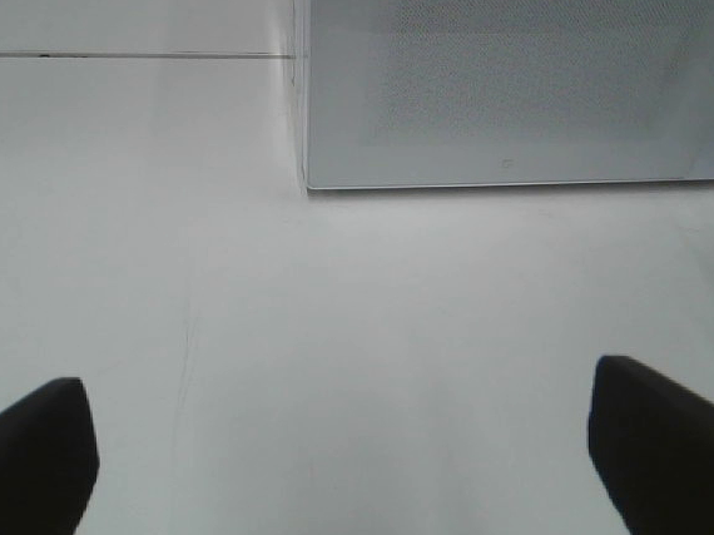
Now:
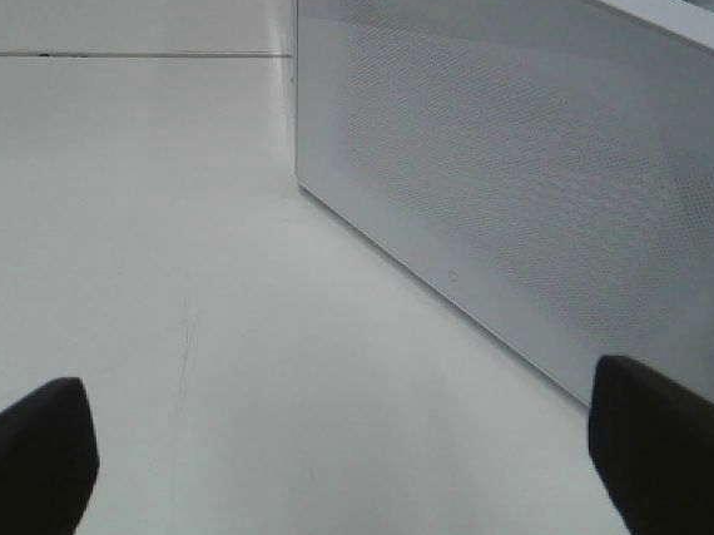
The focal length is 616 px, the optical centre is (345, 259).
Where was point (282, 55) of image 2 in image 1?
[282, 56]
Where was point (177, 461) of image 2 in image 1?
[178, 463]
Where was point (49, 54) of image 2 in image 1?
[49, 55]
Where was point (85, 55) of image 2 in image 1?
[85, 56]
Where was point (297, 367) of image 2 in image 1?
[298, 369]
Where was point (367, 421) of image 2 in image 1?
[369, 423]
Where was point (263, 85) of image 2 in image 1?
[264, 86]
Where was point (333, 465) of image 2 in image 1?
[335, 467]
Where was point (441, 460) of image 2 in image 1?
[443, 462]
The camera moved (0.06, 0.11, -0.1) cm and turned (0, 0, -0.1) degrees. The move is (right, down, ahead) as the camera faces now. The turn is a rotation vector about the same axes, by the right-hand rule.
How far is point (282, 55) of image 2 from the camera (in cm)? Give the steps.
Same point in image 1: (282, 56)
Lens distortion: small
Without the rotation = (282, 56) rotated by (0, 0, 0.1) degrees = (282, 56)
Parallax in y = 56 - 55 = 1 px, too small to triangulate
Depth ~ 72.6 cm
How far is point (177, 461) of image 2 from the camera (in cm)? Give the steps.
Same point in image 1: (178, 463)
Lens distortion: small
Without the rotation = (178, 463) rotated by (0, 0, 0.1) degrees = (178, 463)
Parallax in y = 463 - 461 = 2 px, too small to triangulate
Depth ~ 38.6 cm
